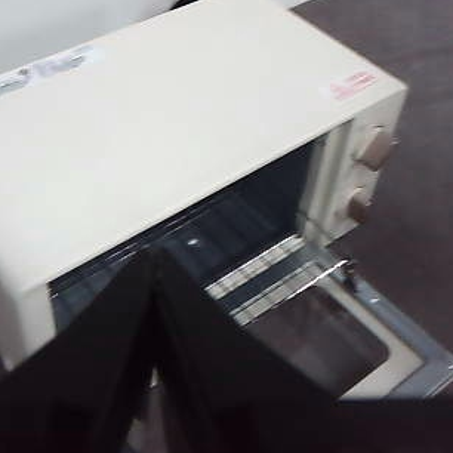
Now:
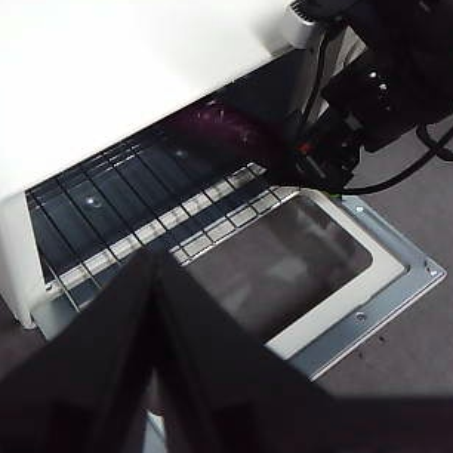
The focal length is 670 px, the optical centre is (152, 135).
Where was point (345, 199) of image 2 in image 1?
[359, 289]
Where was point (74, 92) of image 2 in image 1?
[95, 185]
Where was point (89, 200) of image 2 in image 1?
hidden
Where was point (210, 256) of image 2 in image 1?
hidden
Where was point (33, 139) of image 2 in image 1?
[56, 231]
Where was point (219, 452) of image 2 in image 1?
on the gripper
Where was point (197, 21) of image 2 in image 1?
[212, 117]
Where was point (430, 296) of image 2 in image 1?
[448, 391]
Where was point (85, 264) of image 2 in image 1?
hidden
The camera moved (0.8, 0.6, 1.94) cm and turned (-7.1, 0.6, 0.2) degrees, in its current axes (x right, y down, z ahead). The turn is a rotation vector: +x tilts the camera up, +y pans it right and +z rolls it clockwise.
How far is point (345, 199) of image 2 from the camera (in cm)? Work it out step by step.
Match in image 1: (359, 289)
Lens distortion: small
Without the rotation = (359, 289) rotated by (7.1, -0.6, -0.2) degrees = (348, 203)
Disparity in y = 203 − 199 = 4 px, too small to triangulate
Depth by eye ≈ 59.0 cm
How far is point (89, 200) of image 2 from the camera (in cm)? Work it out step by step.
Match in image 1: hidden, so can't triangulate
Depth by eye ≈ 57.7 cm
